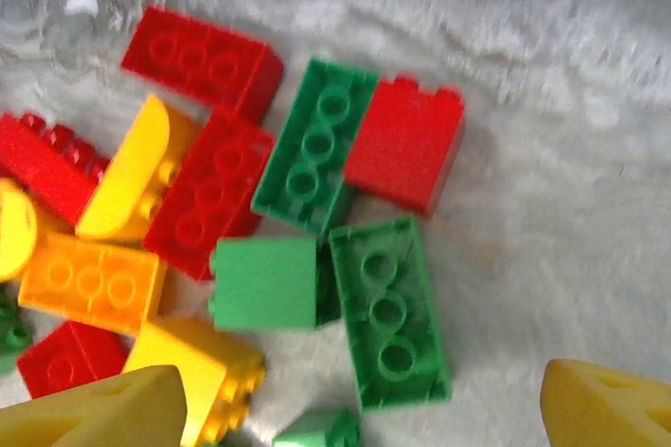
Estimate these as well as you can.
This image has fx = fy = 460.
Which side would I find the long green brick @ (x=390, y=311) on relative to my fingers, left or right? Answer: right
What advance is still needed to bring the fingertips level with the long green brick @ (x=390, y=311)? Give it in cm. Round it. Answer: approx. 7cm
